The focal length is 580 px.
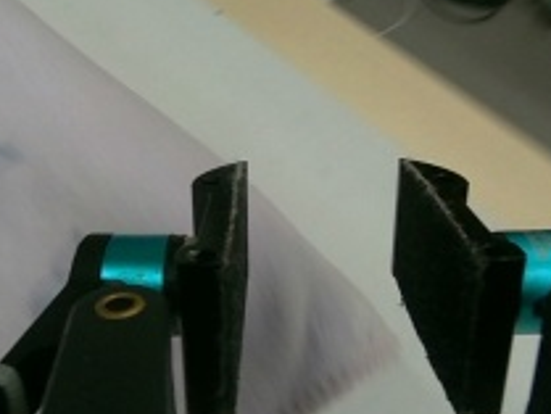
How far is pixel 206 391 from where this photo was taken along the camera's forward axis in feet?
0.26

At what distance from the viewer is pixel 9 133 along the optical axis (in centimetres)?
26.8

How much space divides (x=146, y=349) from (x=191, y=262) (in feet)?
0.05

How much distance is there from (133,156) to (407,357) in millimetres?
153

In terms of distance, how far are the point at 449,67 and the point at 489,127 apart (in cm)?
100.8

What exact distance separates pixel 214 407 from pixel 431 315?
0.04 metres

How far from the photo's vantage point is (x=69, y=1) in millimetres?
322

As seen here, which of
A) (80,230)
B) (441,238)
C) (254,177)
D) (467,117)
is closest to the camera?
(441,238)

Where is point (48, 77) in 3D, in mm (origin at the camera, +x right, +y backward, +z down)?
(-116, -289, -66)

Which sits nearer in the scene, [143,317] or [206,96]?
[143,317]

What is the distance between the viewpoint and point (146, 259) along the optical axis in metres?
0.08

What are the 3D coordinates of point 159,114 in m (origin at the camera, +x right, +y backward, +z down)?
(-0.059, -0.287, -0.047)

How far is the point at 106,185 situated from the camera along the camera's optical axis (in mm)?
261

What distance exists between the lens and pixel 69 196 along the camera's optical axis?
0.26 metres

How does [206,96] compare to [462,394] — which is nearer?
[462,394]

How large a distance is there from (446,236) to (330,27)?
282 millimetres

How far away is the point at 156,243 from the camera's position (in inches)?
3.24

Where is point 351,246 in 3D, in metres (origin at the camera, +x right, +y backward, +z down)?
(0.035, -0.263, 0.018)

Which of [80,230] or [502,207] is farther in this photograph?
[502,207]

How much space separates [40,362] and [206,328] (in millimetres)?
21

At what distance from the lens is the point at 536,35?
1.34m

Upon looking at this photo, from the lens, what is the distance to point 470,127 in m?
0.32

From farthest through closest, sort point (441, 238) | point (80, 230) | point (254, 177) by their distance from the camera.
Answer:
point (254, 177) > point (80, 230) > point (441, 238)
